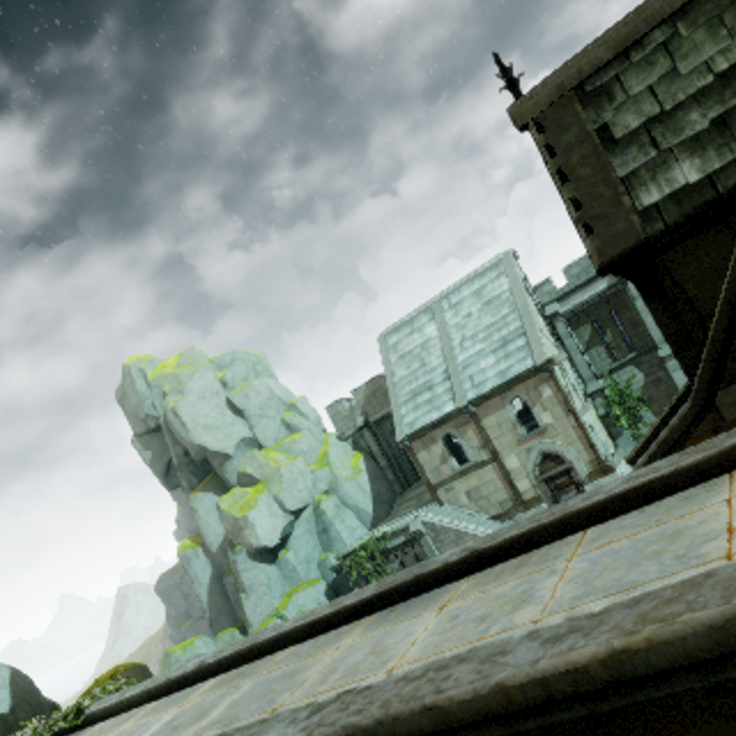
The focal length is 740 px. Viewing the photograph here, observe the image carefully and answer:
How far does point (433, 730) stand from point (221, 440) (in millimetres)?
41686

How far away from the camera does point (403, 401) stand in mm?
40263

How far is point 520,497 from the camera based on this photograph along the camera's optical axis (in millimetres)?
36960

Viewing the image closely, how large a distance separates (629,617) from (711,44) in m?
10.3

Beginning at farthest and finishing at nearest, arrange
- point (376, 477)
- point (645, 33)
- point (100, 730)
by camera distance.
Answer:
point (376, 477) → point (645, 33) → point (100, 730)

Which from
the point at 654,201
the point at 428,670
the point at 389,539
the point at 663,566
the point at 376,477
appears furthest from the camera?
the point at 376,477

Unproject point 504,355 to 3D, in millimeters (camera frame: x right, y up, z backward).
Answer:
(6513, 259, -37393)

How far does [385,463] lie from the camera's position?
44.8 m

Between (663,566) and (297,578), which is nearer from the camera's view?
(663,566)

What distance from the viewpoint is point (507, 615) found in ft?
18.4

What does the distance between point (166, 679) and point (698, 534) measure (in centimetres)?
733

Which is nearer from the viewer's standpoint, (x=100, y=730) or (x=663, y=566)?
(x=663, y=566)

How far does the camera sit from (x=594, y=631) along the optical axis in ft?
12.4

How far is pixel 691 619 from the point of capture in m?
3.37

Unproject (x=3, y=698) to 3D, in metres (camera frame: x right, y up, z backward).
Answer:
(-7.52, -6.83, -13.68)

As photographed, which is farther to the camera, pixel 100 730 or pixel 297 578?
pixel 297 578

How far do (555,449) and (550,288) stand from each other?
11307 millimetres

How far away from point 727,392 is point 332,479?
33.6 metres

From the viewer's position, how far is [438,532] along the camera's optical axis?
36137 mm

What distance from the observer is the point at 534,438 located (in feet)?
120

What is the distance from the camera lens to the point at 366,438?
148 ft

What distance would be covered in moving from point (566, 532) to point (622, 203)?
20.2ft

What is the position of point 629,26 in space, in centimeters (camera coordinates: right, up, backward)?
(379, 492, -1232)
